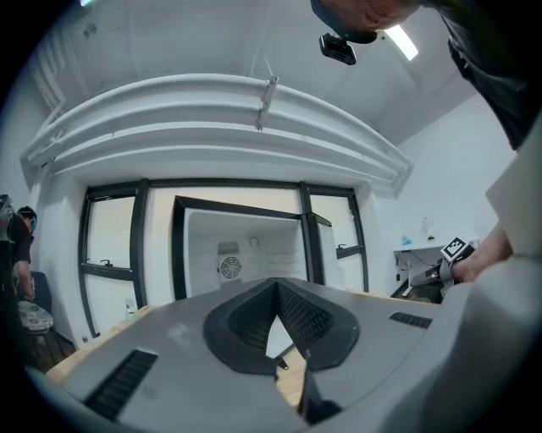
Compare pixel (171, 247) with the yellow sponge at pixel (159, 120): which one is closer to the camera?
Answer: yellow sponge not visible
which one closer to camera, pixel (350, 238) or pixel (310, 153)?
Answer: pixel (310, 153)
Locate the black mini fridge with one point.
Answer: (246, 245)
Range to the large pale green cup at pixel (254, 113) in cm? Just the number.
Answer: not in frame
